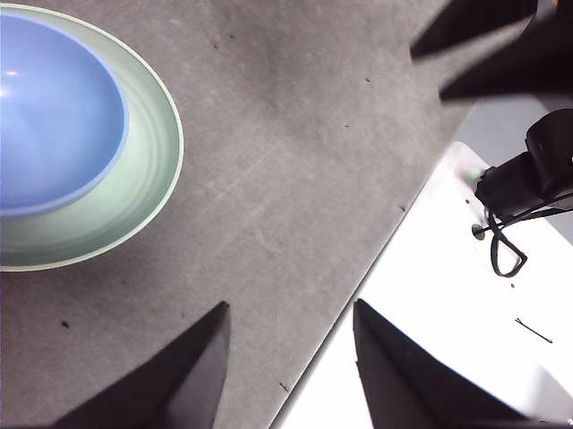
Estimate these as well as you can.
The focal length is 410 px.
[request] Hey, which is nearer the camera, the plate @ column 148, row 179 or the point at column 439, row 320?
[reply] The plate @ column 148, row 179
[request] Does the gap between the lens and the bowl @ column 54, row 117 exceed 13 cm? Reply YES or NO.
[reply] YES
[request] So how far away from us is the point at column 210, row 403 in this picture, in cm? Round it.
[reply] Approximately 10 cm
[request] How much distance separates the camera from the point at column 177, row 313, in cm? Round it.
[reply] Approximately 30 cm
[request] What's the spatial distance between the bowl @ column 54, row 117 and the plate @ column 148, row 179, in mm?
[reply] Approximately 77 mm
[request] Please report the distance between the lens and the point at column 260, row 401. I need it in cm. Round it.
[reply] Approximately 30 cm
